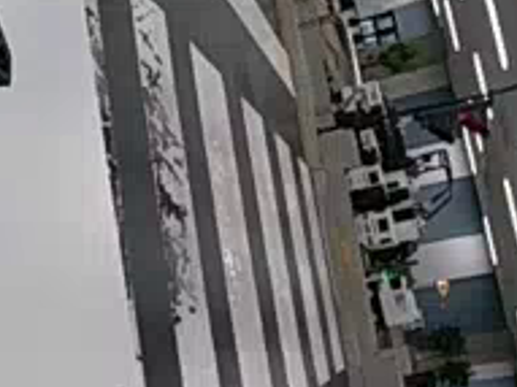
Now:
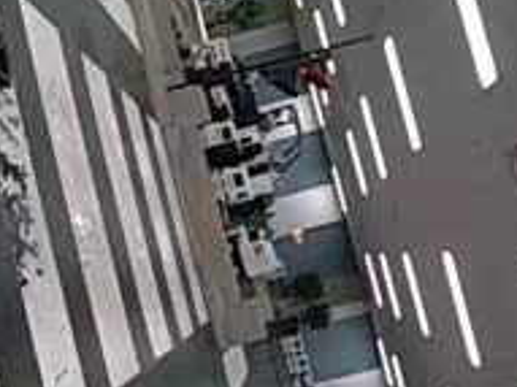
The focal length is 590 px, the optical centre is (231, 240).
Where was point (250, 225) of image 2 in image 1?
[392, 272]
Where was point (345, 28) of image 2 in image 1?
[508, 72]
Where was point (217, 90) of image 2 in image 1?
[367, 134]
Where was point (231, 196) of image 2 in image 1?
[374, 241]
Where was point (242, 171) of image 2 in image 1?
[387, 216]
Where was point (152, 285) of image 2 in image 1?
[293, 327]
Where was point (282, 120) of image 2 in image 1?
[432, 165]
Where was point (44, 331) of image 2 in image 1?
[192, 368]
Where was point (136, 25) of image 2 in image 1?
[291, 69]
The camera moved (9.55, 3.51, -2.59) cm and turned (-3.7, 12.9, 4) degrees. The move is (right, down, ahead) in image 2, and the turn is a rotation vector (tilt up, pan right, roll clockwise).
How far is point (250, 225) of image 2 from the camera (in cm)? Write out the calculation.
Same point in image 1: (392, 272)
Lens distortion: small
Without the rotation = (392, 272) rotated by (3.7, -12.9, -4) degrees = (256, 227)
Disparity in x = 256 - 250 = 6 px, too small to triangulate
Depth: about 967.2 cm
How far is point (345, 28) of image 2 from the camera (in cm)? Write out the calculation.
Same point in image 1: (508, 72)
Lens distortion: small
Without the rotation = (508, 72) rotated by (3.7, -12.9, -4) degrees = (350, 30)
Disparity in x = 350 - 345 = 5 px, too small to triangulate
Depth: about 858.6 cm
